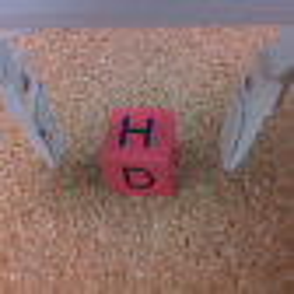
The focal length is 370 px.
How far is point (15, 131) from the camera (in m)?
0.248
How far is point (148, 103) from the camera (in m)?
0.252
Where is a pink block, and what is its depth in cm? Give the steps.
Position in the image: (138, 159)
Endpoints: (138, 110), (138, 194)
Size in the image = 194 - 110 = 84 px
True size ~ 4.5 cm
Distance = focal length * true size / size in the image = 370 * 4.5 / 84 = 19.8 cm
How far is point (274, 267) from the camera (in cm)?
17.6
